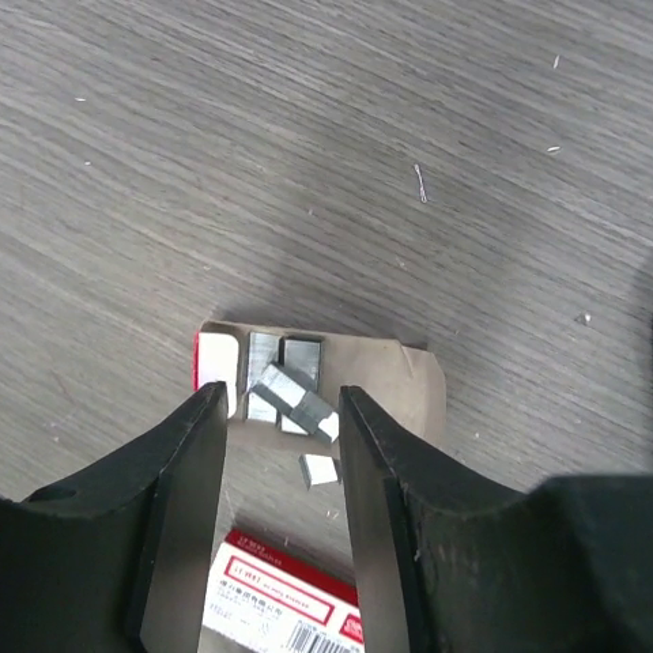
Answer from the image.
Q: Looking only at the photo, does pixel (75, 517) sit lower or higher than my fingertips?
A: lower
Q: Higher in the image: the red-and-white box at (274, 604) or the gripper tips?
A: the gripper tips
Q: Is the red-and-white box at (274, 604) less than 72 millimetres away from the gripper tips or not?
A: no
